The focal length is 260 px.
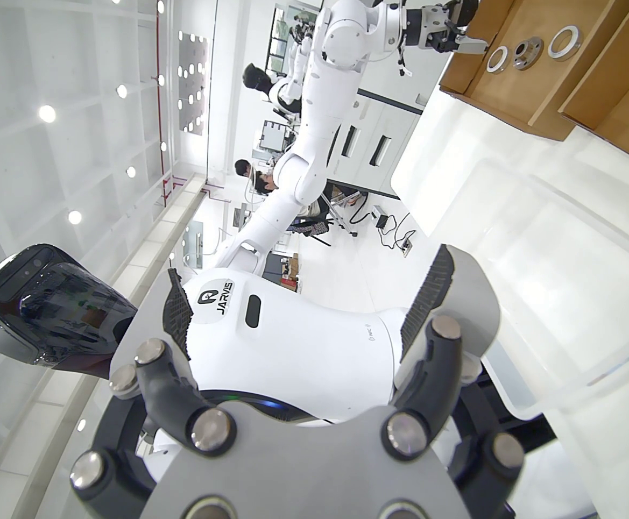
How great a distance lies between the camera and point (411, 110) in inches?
37.98

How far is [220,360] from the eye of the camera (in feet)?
1.20

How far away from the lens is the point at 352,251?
3088 mm

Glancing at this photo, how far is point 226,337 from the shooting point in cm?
38.0

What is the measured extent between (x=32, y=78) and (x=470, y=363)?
4324 millimetres

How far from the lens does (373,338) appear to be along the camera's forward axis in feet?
1.58

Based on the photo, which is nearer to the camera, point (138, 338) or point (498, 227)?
point (138, 338)

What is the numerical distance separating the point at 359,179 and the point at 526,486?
1.16m

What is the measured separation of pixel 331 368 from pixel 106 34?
5.07 m

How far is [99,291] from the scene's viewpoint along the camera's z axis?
43.9 cm

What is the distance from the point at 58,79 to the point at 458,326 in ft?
14.94

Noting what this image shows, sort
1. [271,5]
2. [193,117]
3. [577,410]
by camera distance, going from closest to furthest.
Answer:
[577,410] < [271,5] < [193,117]

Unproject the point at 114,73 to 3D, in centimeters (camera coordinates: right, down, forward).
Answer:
(-292.1, -269.7, 346.7)

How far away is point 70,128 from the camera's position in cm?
305.3

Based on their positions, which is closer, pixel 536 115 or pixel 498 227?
pixel 536 115

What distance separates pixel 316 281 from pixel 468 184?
12.321 feet

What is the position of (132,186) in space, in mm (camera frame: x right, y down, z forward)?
(-3315, -1318, 4514)

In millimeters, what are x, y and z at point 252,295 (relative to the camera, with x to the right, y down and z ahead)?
(-114, 62, 451)

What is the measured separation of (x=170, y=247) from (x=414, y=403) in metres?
5.93

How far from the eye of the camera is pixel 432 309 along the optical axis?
0.271 ft

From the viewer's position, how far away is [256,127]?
5.15 meters

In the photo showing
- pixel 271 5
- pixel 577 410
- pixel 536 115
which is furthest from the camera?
pixel 271 5

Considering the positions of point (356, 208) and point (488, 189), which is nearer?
point (488, 189)
